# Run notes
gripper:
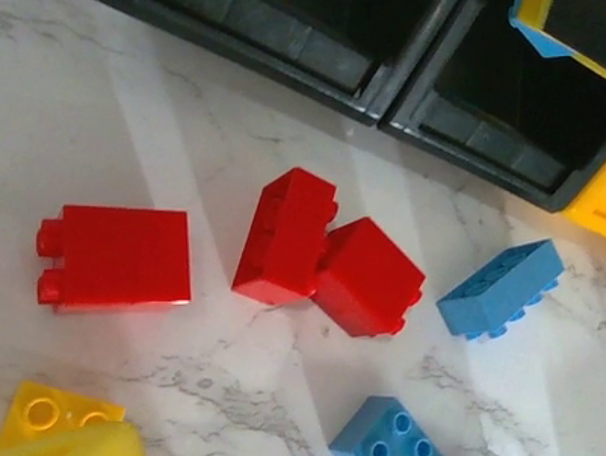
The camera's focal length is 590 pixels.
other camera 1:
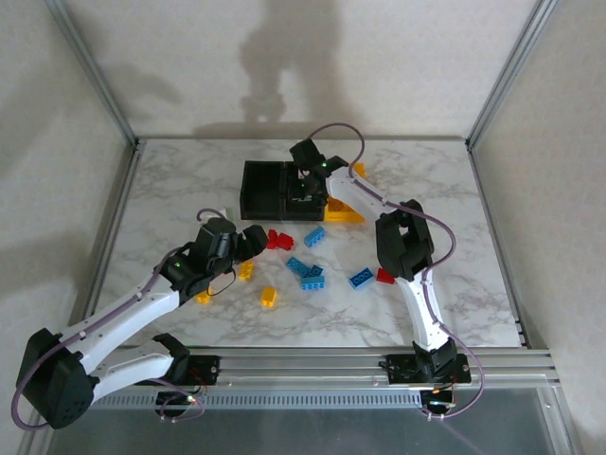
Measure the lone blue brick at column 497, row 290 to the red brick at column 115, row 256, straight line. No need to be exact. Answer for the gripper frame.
171 mm

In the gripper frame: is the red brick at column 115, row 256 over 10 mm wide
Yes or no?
yes

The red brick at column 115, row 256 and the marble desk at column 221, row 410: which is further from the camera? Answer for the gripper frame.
the marble desk

